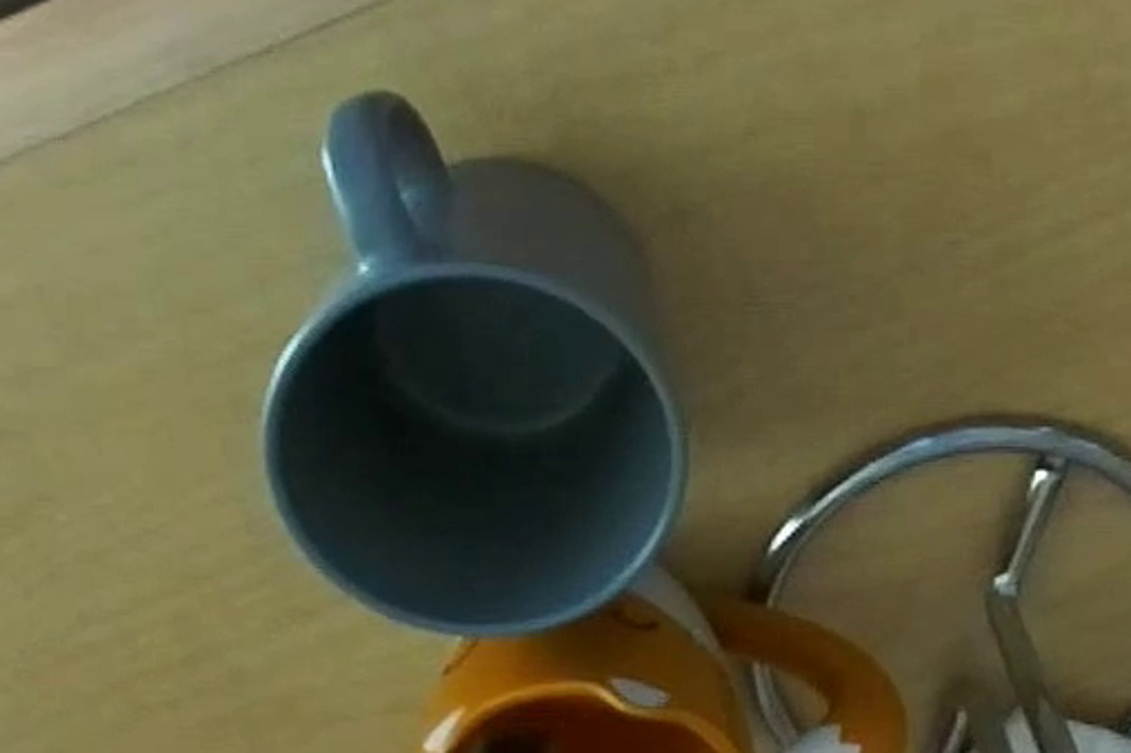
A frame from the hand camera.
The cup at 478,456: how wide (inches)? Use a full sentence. The cup at 478,456 is roughly 3.6 in across.
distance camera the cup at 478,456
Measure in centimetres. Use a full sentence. The range from the camera to the cup at 478,456 is 42.8 cm.
